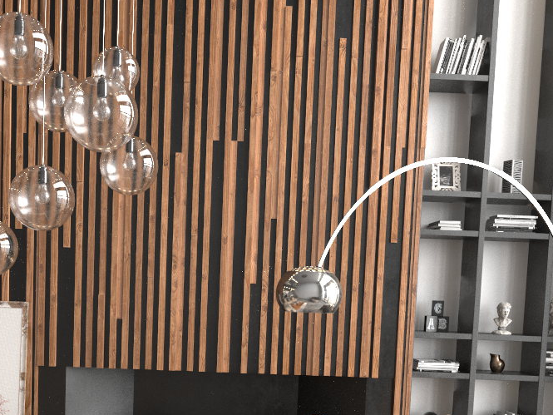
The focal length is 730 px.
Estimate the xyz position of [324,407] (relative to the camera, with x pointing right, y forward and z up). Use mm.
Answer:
(370, 5325, -1479)

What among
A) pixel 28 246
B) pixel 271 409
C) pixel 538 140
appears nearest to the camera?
pixel 28 246

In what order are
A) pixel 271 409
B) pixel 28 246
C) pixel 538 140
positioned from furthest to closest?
pixel 538 140, pixel 271 409, pixel 28 246

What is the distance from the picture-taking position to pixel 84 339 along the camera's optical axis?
498 cm

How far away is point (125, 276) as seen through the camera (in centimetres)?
504

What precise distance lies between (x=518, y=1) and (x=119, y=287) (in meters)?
3.67

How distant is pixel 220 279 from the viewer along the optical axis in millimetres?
5075

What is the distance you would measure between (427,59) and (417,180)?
2.66 ft

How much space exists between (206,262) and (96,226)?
0.81 metres

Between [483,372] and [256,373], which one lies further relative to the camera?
[483,372]

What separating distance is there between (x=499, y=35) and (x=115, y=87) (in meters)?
4.30

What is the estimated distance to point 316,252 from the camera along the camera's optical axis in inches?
204

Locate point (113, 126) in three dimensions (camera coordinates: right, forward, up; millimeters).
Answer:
(-511, 2336, 249)

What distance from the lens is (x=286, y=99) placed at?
17.2 feet

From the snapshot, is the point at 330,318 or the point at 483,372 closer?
the point at 330,318

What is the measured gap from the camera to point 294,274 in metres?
3.46

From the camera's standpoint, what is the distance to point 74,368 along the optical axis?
198 inches

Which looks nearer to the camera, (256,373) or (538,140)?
(256,373)

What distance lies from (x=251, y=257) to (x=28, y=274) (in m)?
1.56

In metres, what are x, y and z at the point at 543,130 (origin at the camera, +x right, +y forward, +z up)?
(1.97, 5.79, 0.55)

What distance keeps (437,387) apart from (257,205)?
2033 millimetres

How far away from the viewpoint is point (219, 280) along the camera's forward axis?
5.10 m

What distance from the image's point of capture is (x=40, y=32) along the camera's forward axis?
94.0 inches
